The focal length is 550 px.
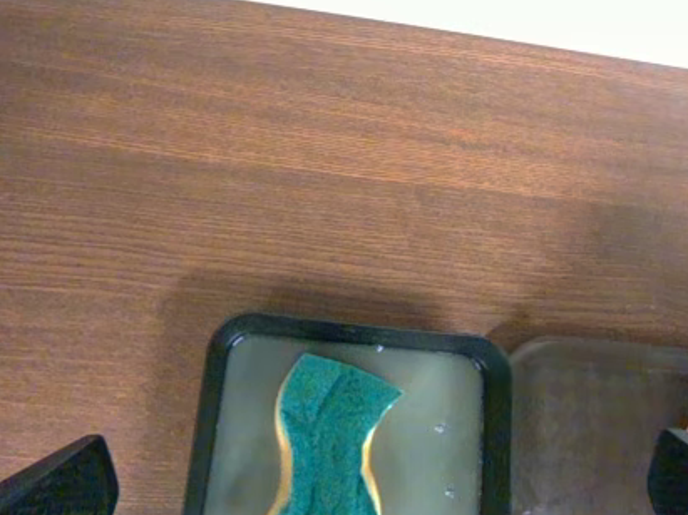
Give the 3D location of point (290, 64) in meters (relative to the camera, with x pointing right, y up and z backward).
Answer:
(-0.042, 0.154, -0.441)

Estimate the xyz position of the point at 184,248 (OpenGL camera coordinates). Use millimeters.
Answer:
(-109, 6, -385)

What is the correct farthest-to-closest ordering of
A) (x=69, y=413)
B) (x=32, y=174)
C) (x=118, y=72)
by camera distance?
(x=118, y=72), (x=32, y=174), (x=69, y=413)

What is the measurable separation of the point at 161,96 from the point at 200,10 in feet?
0.276

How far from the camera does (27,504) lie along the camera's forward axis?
0.247ft

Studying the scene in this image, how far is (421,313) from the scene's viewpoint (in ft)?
1.261

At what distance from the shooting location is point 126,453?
0.339 m

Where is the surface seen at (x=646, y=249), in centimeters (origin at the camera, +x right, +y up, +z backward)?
(24.4, 0.6, -41.8)

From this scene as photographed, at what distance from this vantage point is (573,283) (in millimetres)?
403

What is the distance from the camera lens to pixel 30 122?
1.328ft

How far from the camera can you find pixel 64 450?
0.087 metres

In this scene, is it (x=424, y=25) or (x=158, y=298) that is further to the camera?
(x=424, y=25)

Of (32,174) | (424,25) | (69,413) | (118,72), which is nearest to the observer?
(69,413)

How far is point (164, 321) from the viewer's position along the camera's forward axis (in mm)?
368

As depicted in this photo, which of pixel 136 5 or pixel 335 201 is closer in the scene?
pixel 335 201

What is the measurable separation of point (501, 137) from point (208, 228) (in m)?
0.241

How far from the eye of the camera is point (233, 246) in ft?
1.276

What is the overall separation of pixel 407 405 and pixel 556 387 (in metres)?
0.110

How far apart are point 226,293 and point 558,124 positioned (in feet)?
0.992

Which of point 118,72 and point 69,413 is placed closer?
point 69,413

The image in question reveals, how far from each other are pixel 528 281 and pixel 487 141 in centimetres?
12.0

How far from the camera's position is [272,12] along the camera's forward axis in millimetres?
455

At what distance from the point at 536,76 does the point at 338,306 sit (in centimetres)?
26.9
